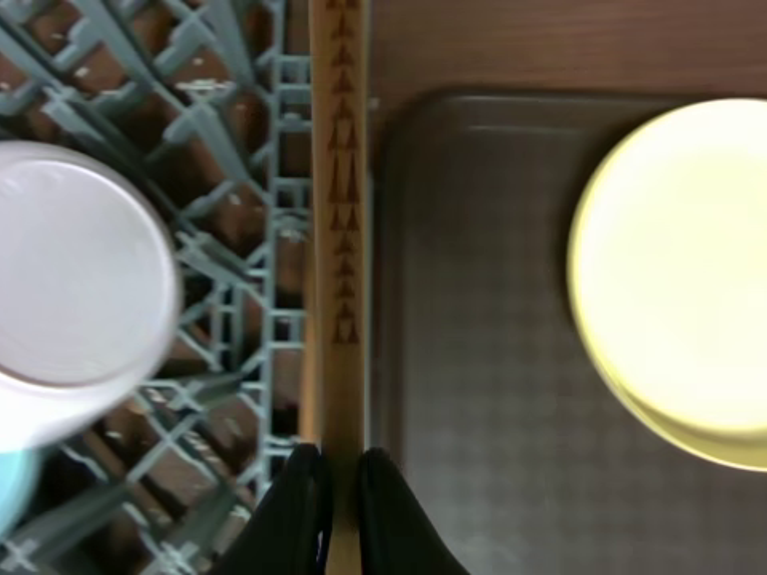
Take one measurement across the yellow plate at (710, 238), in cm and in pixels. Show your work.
Real size ≈ 18.2 cm
Edges: (709, 103), (709, 459)
Apparent size = 459 − 103 = 356 px
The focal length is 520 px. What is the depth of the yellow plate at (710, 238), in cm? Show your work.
Depth = focal length × real size / apparent size = 520 × 18.2 / 356 = 26.6 cm
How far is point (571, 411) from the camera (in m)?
0.266
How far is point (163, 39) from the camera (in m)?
0.283
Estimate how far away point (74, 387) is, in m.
0.171
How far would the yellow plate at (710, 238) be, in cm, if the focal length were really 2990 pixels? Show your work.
Depth = focal length × real size / apparent size = 2990 × 18.2 / 356 = 152.9 cm
